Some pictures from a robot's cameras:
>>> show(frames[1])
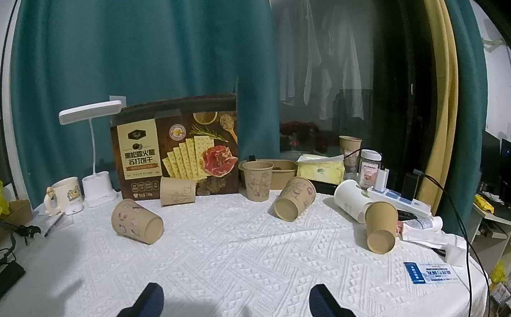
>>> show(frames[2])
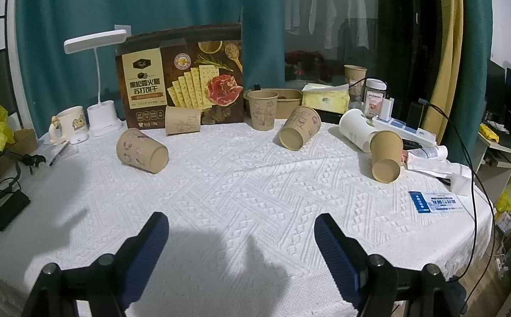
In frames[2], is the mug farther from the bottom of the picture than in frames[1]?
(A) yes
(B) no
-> (A)
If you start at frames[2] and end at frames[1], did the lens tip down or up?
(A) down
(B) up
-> (B)
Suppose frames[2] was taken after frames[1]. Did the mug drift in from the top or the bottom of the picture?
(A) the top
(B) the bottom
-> (B)
